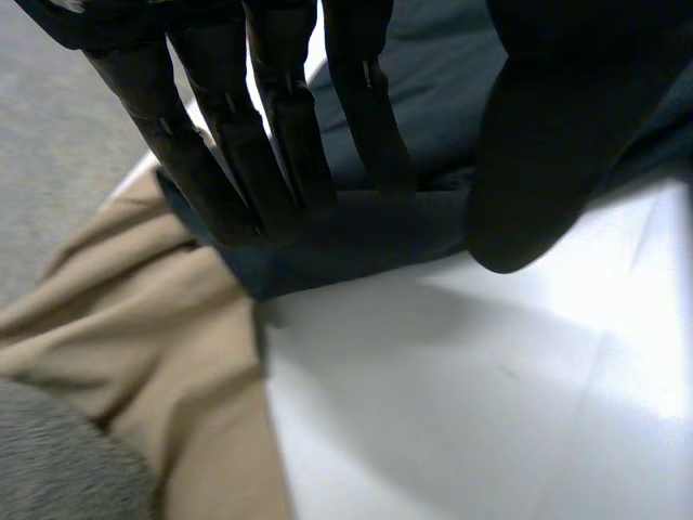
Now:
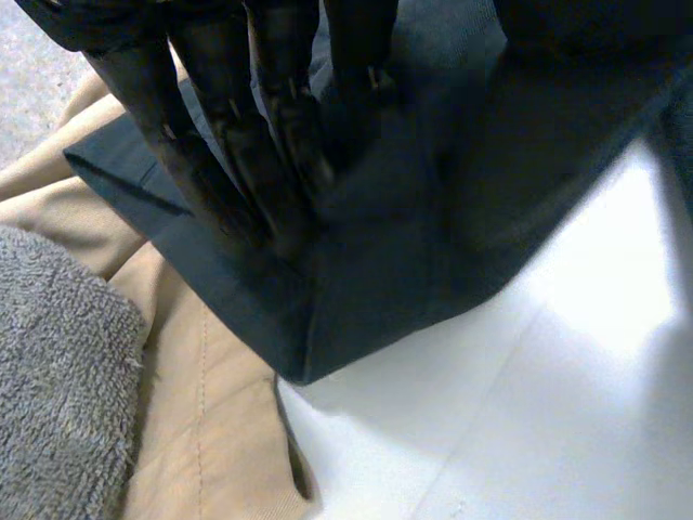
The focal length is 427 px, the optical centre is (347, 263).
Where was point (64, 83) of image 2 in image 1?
[52, 193]
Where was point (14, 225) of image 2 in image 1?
[12, 377]
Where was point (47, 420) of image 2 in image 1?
out of view
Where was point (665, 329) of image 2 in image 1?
[677, 491]
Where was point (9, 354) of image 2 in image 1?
out of view
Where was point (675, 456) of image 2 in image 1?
out of view
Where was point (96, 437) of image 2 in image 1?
out of view
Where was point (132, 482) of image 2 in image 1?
out of view
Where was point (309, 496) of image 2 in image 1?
out of view
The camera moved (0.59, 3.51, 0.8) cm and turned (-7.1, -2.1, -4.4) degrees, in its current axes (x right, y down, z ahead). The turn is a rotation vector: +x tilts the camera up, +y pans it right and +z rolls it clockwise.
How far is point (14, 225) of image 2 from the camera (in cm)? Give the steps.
Match in image 1: (12, 377)
Lens distortion: small
Corrected for the turn = (12, 377) rotated by (7.1, 2.1, 4.4) degrees = (38, 296)
Disparity in y = 296 − 225 = 71 px
Pixels from centre = 296 − 263 = 33 px
Depth = (focal length × move down − pixels from centre × move ahead) ÷ disparity = (427 × 3.51 − 33 × 0.8) ÷ 71 = (1498.77 − 26.4) ÷ 71 = 1472.37 ÷ 71 = 20.7 cm
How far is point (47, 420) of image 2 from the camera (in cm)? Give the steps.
Match in image 1: out of view, so can't triangulate
Estimated depth ≈ 14.6 cm
